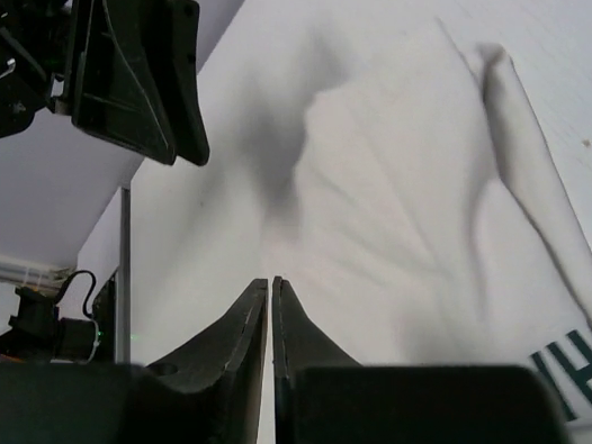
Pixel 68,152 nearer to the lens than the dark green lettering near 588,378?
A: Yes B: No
B
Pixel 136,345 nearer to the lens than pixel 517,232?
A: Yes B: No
B
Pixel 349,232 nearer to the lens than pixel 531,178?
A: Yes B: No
B
